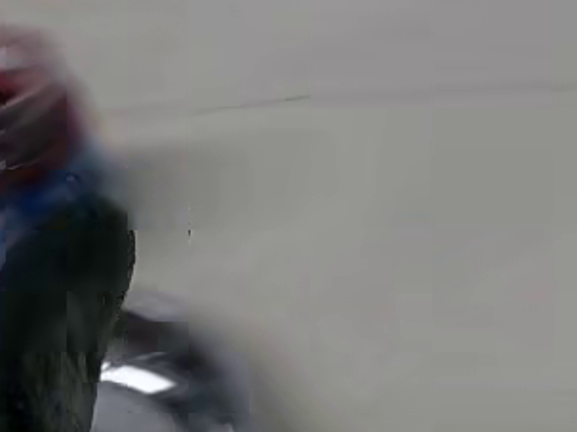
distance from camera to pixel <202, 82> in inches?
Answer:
about 14.0 inches
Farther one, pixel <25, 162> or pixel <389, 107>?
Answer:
pixel <389, 107>
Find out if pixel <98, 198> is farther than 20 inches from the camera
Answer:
no
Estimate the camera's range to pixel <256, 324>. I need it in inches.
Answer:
about 10.3 inches
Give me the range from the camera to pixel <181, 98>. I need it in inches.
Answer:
about 13.8 inches
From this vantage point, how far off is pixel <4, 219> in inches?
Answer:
about 9.9 inches
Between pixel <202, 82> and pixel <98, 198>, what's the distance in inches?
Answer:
about 3.8 inches
